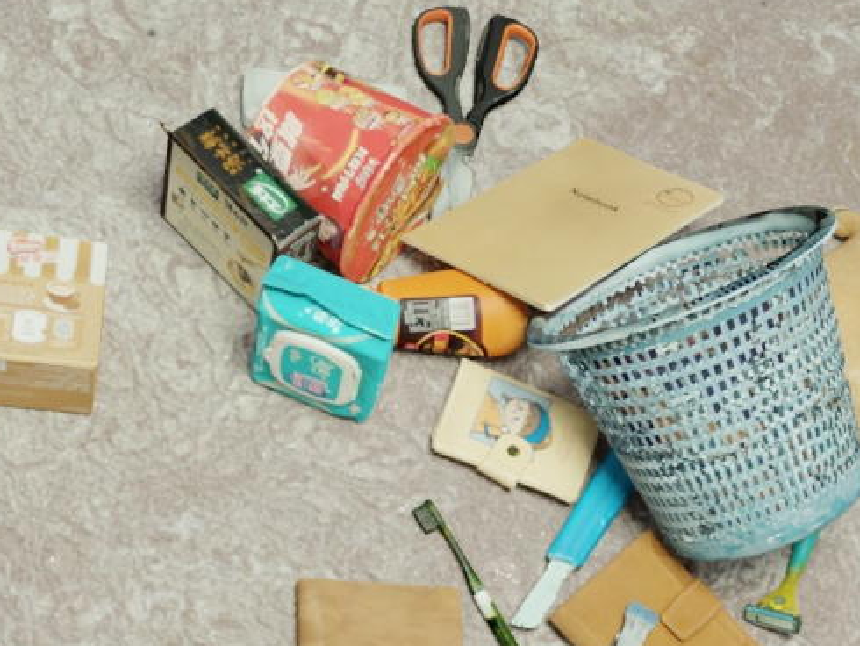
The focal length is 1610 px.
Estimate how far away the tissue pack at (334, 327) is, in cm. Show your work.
Edges: (255, 305), (390, 359)
Real size across the line of sight ≈ 9.9 cm
Size in the image = sqrt((390 - 255)^2 + (359 - 305)^2) = 145 px
Depth = focal length * real size / size in the image = 1610 * 9.9 / 145 = 109.9 cm
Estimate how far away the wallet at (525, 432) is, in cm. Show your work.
Edges: (443, 404), (590, 467)
Real size across the line of sight ≈ 11.7 cm
Size in the image = sqrt((590 - 443)^2 + (467 - 404)^2) = 160 px
Depth = focal length * real size / size in the image = 1610 * 11.7 / 160 = 117.7 cm
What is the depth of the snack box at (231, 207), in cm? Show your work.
Edges: (184, 123), (317, 262)
Real size across the line of sight ≈ 13.4 cm
Size in the image = sqrt((317 - 184)^2 + (262 - 123)^2) = 192 px
Depth = focal length * real size / size in the image = 1610 * 13.4 / 192 = 112.4 cm
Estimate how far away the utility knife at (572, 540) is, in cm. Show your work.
Edges: (620, 463), (522, 629)
Real size across the line of sight ≈ 14.1 cm
Size in the image = sqrt((620 - 522)^2 + (629 - 463)^2) = 193 px
Depth = focal length * real size / size in the image = 1610 * 14.1 / 193 = 117.6 cm
